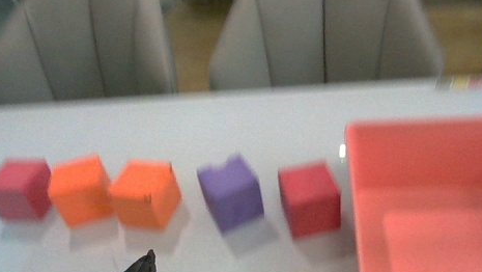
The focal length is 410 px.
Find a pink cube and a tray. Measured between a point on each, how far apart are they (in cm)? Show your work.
Pink cube: at (17, 191), depth ≈ 52.5 cm
Tray: at (449, 191), depth ≈ 51.9 cm
Gap across the image ≈ 55.0 cm
Depth gap = 52.5 − 51.9 = 0.6 cm
Straight-line distance = √(gap across the image² + depth gap²) = √(55.0² + 0.6²) = 55.0 cm
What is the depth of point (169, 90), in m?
0.900
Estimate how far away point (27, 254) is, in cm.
51.8
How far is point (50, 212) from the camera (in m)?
0.572
